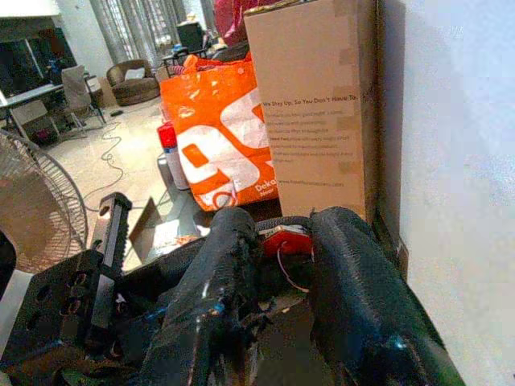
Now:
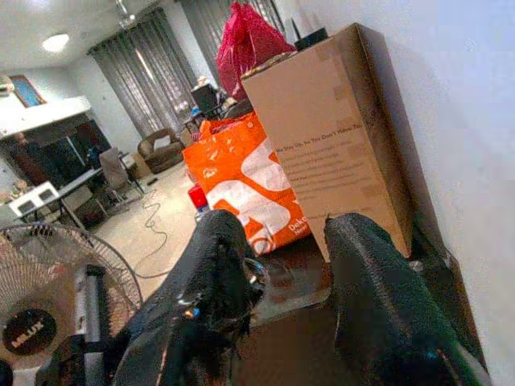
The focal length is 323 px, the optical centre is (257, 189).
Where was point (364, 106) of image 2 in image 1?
[364, 78]
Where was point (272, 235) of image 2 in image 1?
[237, 191]
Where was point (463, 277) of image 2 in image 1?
[410, 266]
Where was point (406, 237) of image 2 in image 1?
[368, 219]
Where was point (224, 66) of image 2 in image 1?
[223, 2]
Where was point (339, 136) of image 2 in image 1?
[333, 104]
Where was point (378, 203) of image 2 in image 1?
[351, 182]
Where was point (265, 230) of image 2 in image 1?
[231, 185]
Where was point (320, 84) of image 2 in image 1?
[327, 42]
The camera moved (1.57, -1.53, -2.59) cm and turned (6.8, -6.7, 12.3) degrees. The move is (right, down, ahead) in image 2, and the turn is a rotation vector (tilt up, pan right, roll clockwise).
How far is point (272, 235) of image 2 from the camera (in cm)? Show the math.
In image 1: (237, 191)
Lens distortion: small
With the camera's turn undone = (237, 191) rotated by (-6.8, 6.7, -12.3) degrees = (280, 229)
Parallax in x = 280 - 272 = 8 px, too small to triangulate
Estimated depth ≈ 74.3 cm
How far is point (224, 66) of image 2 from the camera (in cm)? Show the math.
In image 1: (223, 2)
Lens distortion: small
With the camera's turn undone = (223, 2) rotated by (-6.8, 6.7, -12.3) degrees = (229, 58)
Parallax in y = 58 - 66 = -8 px, too small to triangulate
Estimated depth ≈ 114.0 cm
